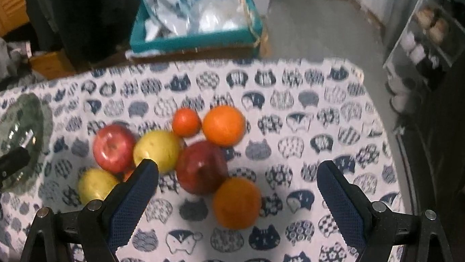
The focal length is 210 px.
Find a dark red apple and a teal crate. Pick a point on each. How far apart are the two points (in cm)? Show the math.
Dark red apple: at (200, 167), depth ≈ 23.4 cm
Teal crate: at (242, 37), depth ≈ 51.2 cm
Gap in the image plane ≈ 25.2 cm
Depth gap = 51.2 - 23.4 = 27.8 cm
Total distance = √(gap in the image plane² + depth gap²) = √(25.2² + 27.8²) = 37.5 cm
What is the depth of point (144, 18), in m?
0.57
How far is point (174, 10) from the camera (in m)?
0.52
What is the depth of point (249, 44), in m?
0.53
